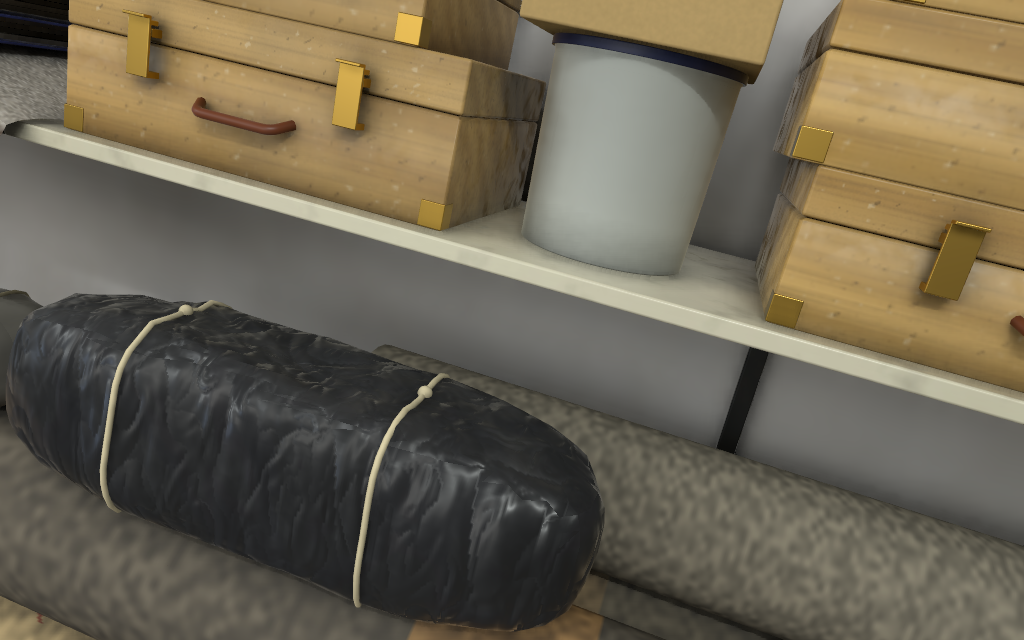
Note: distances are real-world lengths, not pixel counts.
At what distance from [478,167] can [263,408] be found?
0.301 meters

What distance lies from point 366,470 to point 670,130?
1.262 feet

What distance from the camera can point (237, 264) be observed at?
109.5 cm

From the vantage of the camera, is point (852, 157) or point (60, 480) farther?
point (60, 480)

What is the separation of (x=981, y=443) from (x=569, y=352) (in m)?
0.506

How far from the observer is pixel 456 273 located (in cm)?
99.9

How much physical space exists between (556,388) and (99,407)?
55.2 cm

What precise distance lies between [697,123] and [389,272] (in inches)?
21.05

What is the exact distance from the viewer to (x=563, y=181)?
0.651 m

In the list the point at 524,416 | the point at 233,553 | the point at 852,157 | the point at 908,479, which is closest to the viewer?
the point at 852,157

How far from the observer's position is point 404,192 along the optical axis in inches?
25.74

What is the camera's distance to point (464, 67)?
0.612 m

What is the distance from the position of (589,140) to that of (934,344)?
0.321 metres

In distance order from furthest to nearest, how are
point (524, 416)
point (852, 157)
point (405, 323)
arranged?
1. point (405, 323)
2. point (524, 416)
3. point (852, 157)

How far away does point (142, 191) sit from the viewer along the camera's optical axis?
1112 mm

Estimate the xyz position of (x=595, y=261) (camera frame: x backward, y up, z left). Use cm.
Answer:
(-65.4, 5.3, -7.5)

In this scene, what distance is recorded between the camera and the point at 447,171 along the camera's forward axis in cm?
63.8

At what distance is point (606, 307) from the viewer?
951mm

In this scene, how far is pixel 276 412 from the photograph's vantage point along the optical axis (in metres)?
0.632

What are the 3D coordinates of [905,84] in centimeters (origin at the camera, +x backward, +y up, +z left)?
(-52.5, 17.1, -28.6)

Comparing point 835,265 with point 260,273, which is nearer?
point 835,265

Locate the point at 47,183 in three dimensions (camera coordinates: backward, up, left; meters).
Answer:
(-1.159, 0.219, 0.744)
